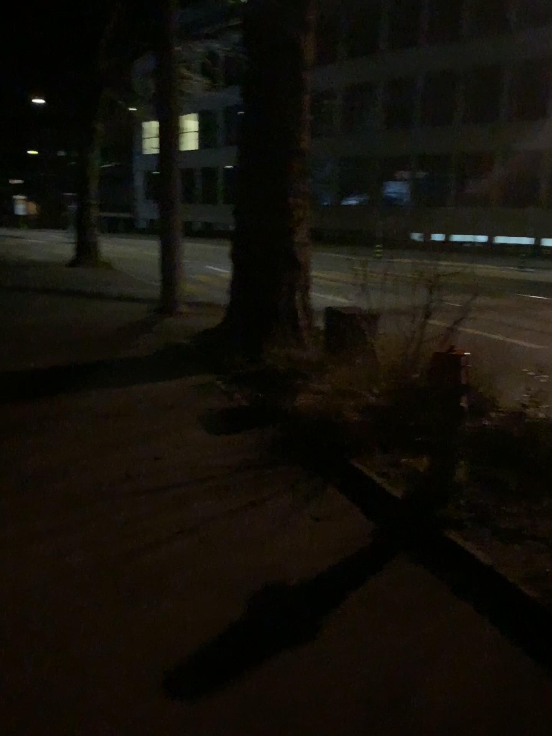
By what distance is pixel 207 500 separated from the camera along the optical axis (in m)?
3.37

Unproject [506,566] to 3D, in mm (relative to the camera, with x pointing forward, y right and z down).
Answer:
(2609, 984, 879)

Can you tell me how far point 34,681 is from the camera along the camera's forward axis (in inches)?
79.1

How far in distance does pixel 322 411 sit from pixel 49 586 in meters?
2.33

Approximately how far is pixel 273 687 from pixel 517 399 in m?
2.92

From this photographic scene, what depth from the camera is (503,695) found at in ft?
6.54

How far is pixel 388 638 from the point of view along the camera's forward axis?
7.39 feet

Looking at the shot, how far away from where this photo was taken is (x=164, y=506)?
3.29m

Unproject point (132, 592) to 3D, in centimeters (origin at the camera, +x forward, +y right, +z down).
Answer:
(250, -58, 95)

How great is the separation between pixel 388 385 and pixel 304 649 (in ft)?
8.13

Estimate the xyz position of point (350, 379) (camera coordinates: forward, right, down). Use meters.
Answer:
(4.50, 0.56, 0.14)

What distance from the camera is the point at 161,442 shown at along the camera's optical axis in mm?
4191

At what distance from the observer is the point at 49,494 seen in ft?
11.1

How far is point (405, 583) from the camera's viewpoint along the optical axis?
2604 millimetres

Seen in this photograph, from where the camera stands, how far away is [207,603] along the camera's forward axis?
2.43m
